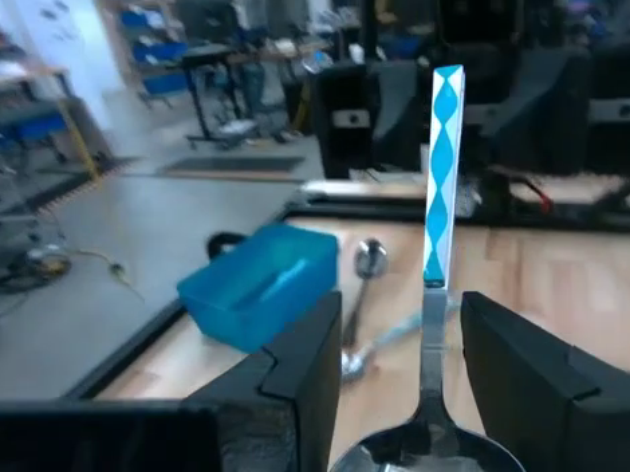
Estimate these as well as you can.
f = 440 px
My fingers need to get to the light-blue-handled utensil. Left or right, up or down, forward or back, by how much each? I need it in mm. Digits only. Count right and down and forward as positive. (+3, +11, -32)
